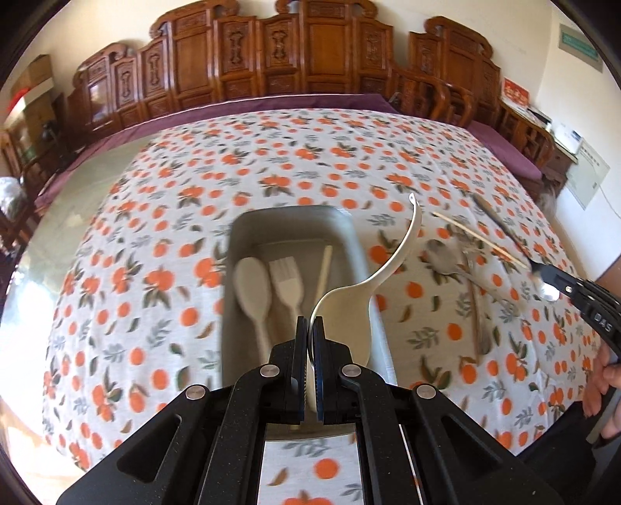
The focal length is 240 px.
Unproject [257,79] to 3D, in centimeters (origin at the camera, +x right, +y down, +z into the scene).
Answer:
(-26.8, -94.0, 92.7)

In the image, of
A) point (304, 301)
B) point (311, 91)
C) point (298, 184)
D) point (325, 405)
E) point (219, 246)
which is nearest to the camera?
point (325, 405)

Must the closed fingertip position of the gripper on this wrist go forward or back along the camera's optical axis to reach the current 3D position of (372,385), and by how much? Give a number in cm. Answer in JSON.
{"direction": "back", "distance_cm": 6.1}

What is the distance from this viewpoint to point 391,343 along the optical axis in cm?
21.6

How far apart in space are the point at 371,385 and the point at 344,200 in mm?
293

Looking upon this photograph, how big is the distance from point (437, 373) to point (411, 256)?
143 mm

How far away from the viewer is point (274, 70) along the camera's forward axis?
0.901 m

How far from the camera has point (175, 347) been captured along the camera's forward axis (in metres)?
0.206

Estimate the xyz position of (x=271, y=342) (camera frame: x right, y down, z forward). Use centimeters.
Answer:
(-3.6, 7.3, 21.4)

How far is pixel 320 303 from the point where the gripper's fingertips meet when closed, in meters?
0.014

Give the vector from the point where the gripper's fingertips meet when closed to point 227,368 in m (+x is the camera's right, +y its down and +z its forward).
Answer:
(-0.062, 0.044, 0.031)

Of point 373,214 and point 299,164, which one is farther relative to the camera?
point 299,164

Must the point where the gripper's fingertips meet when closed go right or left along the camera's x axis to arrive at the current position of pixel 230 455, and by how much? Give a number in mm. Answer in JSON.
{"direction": "left", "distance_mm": 19}

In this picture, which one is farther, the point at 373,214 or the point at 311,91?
the point at 311,91

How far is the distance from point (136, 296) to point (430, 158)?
0.572 m

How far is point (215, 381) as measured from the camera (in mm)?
190

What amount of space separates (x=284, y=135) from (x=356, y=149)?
0.157m

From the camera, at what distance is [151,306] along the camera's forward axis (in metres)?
0.230

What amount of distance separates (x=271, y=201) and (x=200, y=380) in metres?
0.247

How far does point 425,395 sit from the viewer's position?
0.063 m

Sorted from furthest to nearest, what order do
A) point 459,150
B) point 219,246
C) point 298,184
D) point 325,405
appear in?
point 459,150 > point 298,184 > point 219,246 > point 325,405

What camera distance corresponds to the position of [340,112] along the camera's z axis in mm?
547

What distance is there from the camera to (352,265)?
0.245 metres

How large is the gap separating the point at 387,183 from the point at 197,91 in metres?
1.209

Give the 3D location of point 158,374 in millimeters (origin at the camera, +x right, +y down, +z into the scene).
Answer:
(-154, 111, 188)

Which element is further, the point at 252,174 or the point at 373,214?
the point at 252,174

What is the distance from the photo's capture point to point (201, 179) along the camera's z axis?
0.364 metres
